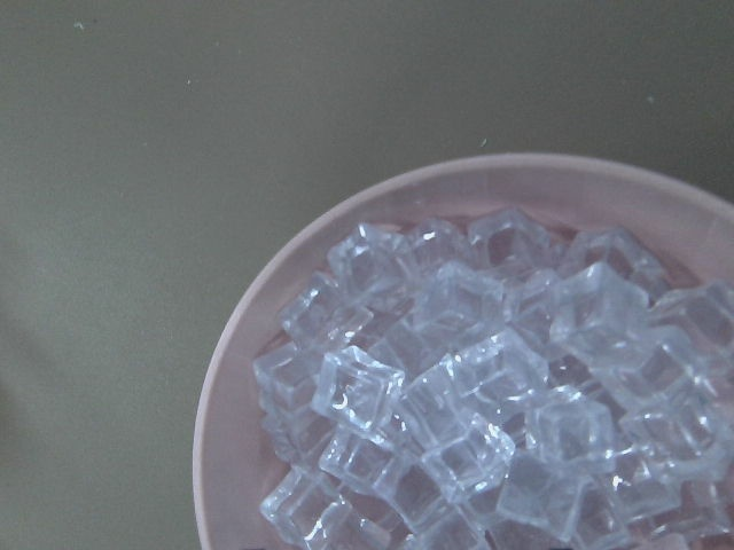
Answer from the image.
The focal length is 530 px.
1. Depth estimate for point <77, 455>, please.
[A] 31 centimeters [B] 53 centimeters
A
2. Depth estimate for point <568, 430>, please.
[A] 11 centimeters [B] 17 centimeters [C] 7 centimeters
B
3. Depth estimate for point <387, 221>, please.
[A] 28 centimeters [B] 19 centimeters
B
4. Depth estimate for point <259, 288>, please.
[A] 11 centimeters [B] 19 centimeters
B
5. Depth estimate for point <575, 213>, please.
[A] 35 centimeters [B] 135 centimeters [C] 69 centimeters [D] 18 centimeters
D
